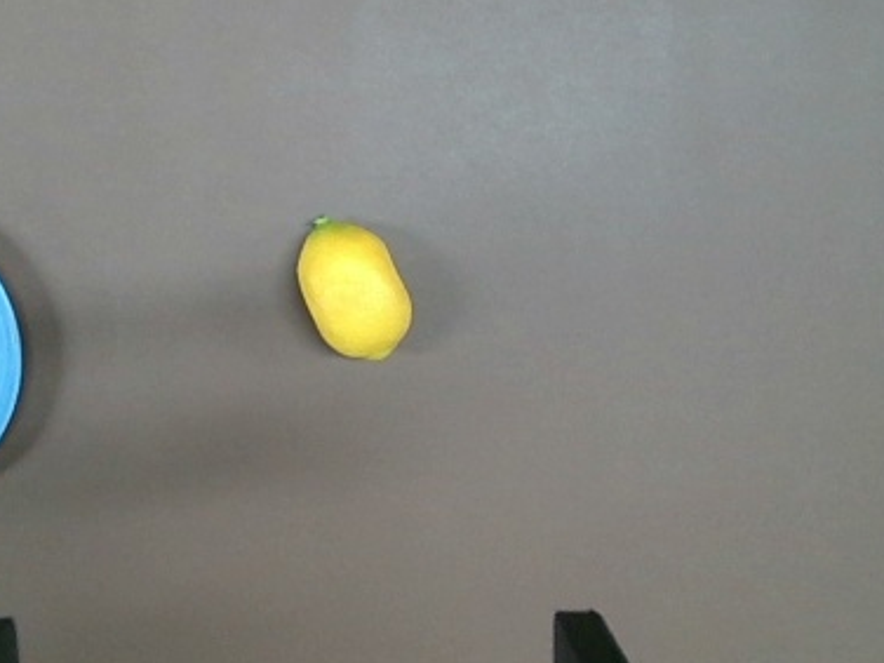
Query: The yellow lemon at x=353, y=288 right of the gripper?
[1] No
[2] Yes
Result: 2
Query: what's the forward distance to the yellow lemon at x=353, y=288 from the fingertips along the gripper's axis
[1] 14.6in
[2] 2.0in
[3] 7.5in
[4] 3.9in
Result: 1
